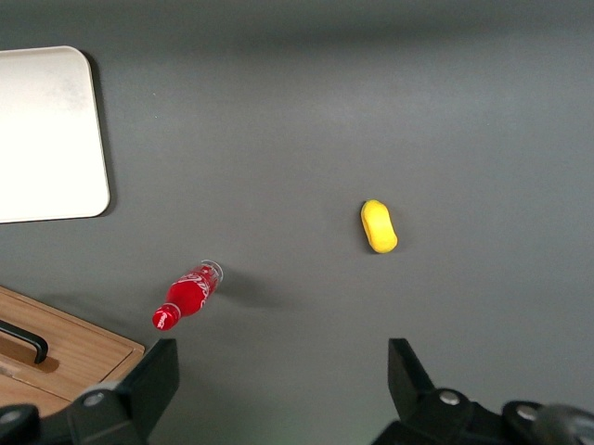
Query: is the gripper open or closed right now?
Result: the gripper is open, with a wide gap between its two black fingers.
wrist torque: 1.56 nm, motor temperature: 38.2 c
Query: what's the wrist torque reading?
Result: 1.56 nm
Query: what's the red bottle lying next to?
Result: it's lying next to the wooden box with the black handle.
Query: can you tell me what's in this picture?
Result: a robot's black gripper is over a grey surface with a small red bottle, a yellow rounded object, a white flat board or tray, and part of a wooden piece with a black handle.
Query: What's the range from the camera to the spot seen at x=380, y=227?
Result: 54.1 cm
